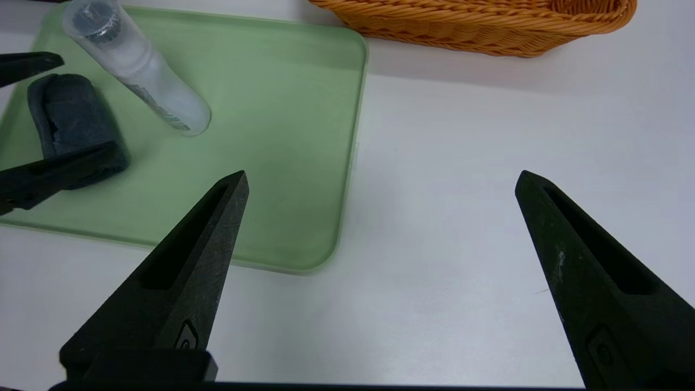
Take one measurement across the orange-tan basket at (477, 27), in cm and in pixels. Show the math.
True size: about 24.7 cm
Edges: (352, 29), (619, 29)
Apparent size = 619 - 352 = 267 px
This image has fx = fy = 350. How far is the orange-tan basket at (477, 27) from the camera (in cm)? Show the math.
Depth = focal length * true size / apparent size = 350 * 24.7 / 267 = 32.4 cm
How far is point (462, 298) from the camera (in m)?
0.32
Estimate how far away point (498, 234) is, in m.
0.34
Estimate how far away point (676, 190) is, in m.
0.34
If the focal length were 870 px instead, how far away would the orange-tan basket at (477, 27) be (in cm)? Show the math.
Depth = focal length * true size / apparent size = 870 * 24.7 / 267 = 80.5 cm
